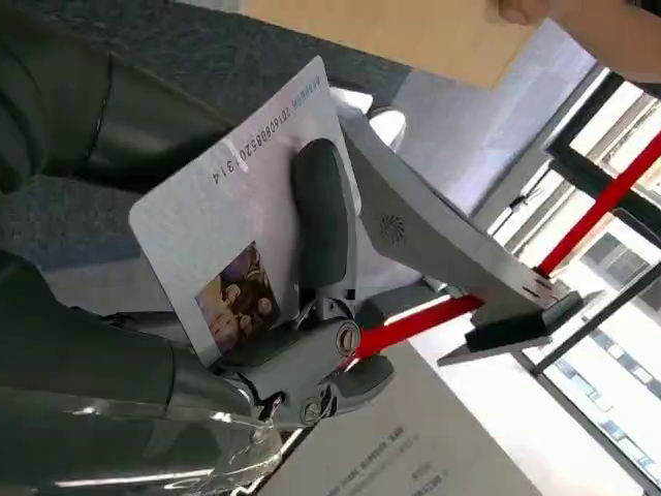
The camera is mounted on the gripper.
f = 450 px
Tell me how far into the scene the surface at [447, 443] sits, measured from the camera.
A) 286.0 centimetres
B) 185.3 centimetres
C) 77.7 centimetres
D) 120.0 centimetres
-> A
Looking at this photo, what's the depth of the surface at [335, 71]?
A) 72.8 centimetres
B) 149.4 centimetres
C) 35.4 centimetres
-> B
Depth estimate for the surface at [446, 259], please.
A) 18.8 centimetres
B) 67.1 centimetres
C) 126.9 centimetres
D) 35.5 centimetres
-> C
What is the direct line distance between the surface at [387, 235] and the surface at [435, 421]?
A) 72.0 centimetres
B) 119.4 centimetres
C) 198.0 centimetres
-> C
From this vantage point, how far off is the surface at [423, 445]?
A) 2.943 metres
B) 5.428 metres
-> A
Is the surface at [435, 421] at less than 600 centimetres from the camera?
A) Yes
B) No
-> A
